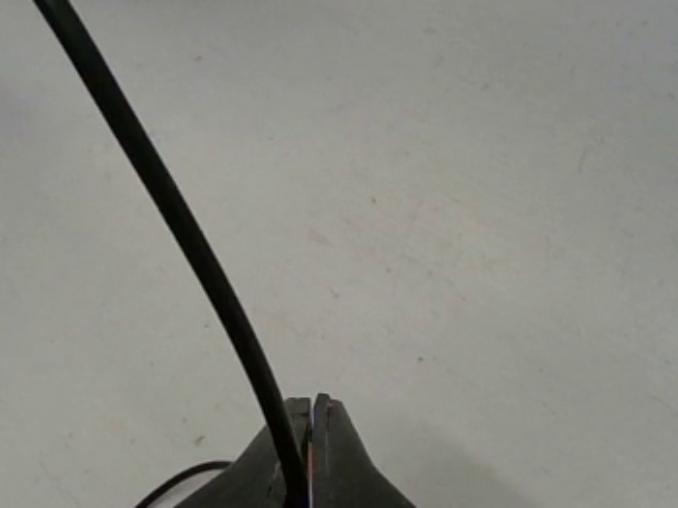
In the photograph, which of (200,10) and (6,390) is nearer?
(6,390)

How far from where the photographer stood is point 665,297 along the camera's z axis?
0.212 metres

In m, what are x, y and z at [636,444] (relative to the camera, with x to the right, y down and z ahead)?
(0.077, 0.049, 0.191)

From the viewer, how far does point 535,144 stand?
25.9 cm

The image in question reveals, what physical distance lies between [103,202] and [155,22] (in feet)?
0.354

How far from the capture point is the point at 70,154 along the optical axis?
13.09 inches

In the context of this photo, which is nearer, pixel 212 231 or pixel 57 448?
pixel 57 448

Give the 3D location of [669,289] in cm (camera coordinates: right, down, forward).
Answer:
(9.4, 1.0, 21.4)

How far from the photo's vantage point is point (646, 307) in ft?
0.697

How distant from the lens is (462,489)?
19.8 centimetres

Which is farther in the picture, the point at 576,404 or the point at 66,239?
the point at 66,239

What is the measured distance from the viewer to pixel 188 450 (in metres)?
0.230

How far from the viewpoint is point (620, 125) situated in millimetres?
253

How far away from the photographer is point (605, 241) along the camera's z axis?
229 mm

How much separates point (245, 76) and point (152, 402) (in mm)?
148

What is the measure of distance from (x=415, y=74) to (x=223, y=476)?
0.732ft

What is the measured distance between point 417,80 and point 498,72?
3.0 cm
